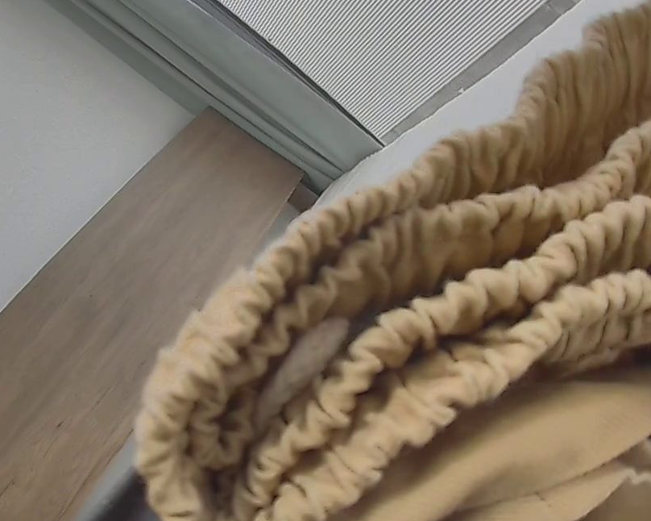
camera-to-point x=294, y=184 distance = 132 cm
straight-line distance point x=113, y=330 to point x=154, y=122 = 68 cm
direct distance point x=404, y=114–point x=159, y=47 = 77 cm
